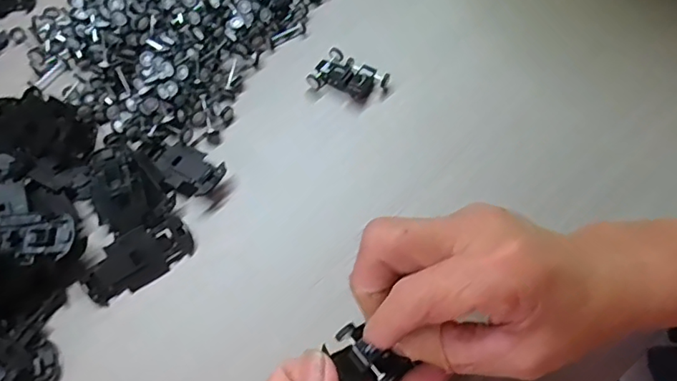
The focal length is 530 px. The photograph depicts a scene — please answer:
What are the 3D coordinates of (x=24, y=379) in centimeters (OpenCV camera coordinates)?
(-16.4, 9.9, 27.9)

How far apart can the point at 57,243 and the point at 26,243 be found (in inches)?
0.64

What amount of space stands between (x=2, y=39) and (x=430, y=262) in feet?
1.160

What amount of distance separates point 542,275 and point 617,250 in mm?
61

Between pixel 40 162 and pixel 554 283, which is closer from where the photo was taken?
pixel 554 283

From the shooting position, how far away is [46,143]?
33.6 centimetres

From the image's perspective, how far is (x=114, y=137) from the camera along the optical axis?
346 millimetres

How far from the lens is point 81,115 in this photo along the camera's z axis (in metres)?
0.347

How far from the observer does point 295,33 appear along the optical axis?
1.278ft

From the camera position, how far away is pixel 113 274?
0.303 meters

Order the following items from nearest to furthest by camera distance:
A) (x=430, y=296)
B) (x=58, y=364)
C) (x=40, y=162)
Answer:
(x=430, y=296) < (x=58, y=364) < (x=40, y=162)

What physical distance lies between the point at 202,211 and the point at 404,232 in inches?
6.41

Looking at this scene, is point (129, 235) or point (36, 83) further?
point (36, 83)

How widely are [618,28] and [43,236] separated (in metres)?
0.474

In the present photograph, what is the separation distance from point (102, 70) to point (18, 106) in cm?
5.7

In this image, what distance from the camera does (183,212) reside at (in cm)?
33.4

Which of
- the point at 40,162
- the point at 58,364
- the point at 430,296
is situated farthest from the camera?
the point at 40,162

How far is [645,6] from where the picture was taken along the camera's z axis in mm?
452

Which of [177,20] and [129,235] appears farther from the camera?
[177,20]

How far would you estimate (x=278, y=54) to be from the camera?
1.277 ft

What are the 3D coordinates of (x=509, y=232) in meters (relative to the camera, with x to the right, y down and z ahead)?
(0.066, 0.016, 0.206)

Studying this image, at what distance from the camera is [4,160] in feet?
1.019

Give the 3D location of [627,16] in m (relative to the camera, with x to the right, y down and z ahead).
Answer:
(0.248, -0.150, 0.460)
